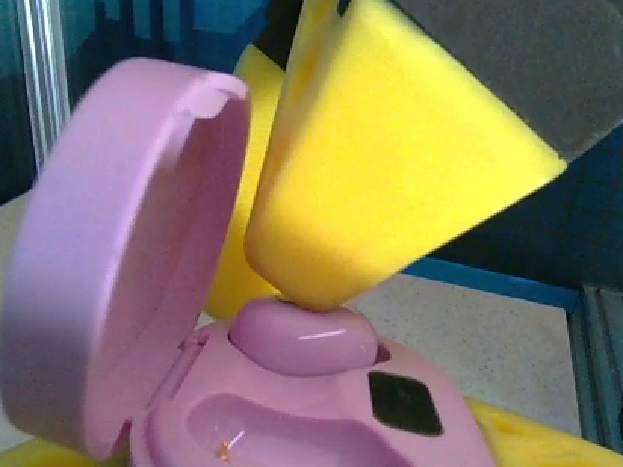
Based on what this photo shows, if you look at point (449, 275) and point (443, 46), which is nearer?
point (443, 46)

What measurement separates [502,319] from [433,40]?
586 mm

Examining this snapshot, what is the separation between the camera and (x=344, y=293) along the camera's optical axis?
7.9 centimetres

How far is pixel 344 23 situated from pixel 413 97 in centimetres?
1.2

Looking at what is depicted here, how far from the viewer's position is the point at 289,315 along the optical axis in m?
0.079

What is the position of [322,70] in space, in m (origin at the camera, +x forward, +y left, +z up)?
(0.072, -0.001, 0.020)

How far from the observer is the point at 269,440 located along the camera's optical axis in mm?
62

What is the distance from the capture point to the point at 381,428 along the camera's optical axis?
0.205 ft

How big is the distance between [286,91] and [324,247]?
0.96 inches

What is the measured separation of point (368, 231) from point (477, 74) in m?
0.023

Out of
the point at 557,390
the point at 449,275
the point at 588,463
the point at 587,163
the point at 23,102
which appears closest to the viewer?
the point at 588,463

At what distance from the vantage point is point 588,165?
63.4cm

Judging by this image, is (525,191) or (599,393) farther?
(599,393)

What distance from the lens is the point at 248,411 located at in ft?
0.209

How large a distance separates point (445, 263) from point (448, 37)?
0.680 meters

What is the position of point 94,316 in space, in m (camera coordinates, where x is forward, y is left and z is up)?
(0.044, 0.016, -0.006)

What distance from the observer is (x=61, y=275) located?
0.142ft

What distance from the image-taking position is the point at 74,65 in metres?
0.790

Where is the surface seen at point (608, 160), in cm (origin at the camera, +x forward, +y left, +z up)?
(62.6, -31.7, 7.8)

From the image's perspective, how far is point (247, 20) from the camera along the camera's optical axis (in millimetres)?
689

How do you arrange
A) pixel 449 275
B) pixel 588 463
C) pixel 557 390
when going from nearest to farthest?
pixel 588 463
pixel 557 390
pixel 449 275

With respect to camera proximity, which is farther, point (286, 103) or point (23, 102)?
point (23, 102)

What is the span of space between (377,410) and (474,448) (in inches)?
0.43
